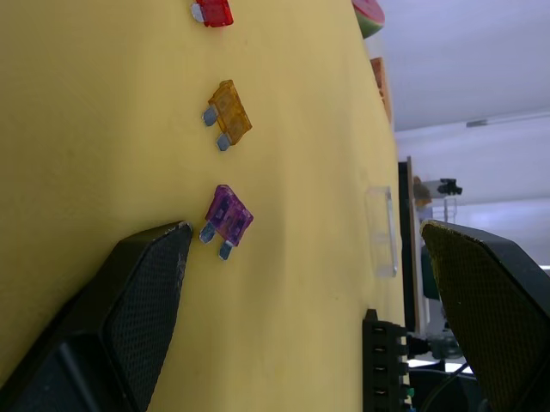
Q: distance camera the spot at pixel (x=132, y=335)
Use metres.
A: 0.062 m
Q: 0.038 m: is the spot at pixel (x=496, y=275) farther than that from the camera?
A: yep
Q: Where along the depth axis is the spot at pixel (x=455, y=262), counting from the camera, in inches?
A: 3.3 in
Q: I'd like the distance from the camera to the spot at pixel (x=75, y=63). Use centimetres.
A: 7.3 cm
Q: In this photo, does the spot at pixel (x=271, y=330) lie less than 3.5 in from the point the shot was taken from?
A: nope
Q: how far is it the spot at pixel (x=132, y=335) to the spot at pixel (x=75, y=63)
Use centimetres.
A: 5.9 cm
